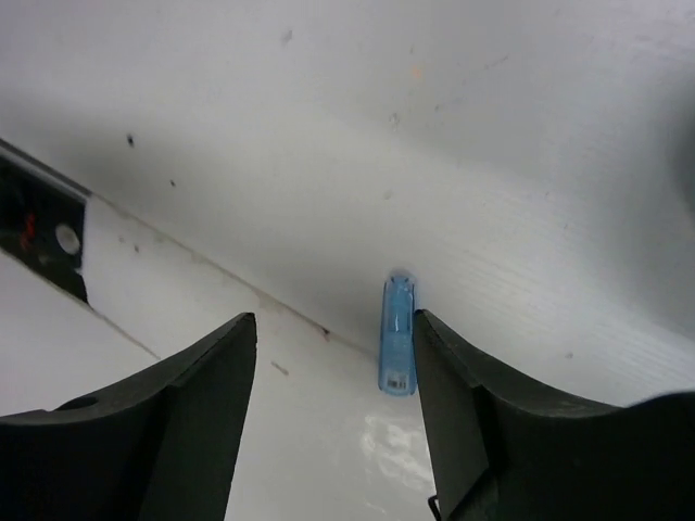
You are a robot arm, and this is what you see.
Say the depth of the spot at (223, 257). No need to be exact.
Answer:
~35 centimeters.
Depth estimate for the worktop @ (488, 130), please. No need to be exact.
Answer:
~25 centimeters.
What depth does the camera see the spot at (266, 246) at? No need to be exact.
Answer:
~33 centimeters.
